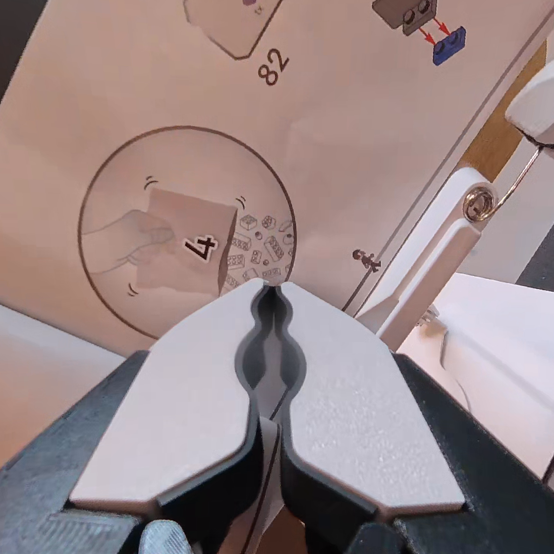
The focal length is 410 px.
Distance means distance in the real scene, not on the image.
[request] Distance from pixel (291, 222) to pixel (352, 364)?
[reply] About 6.1 centimeters.
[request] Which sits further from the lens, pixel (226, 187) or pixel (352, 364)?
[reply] Pixel (226, 187) lies farther out.
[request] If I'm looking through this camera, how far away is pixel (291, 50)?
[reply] The camera is 12.6 centimeters from pixel (291, 50).
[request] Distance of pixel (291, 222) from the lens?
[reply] Somewhere near 13.7 centimeters.
